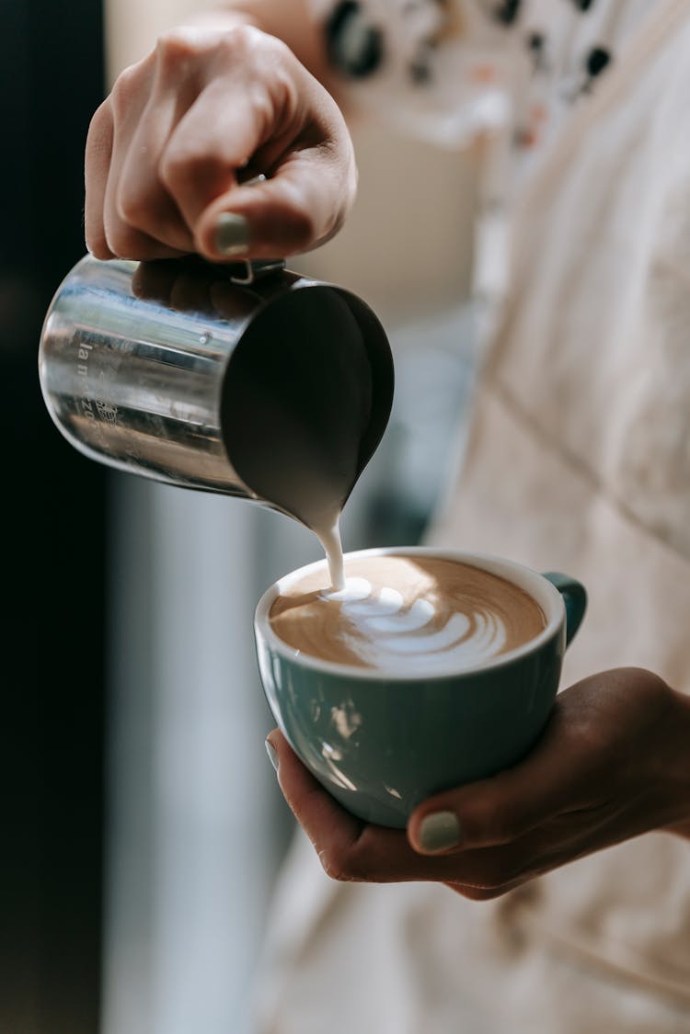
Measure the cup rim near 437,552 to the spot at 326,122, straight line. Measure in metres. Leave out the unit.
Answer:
0.167
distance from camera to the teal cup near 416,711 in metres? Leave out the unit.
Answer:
0.516
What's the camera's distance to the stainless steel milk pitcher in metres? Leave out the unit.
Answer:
0.486
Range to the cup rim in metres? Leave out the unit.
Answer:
0.603
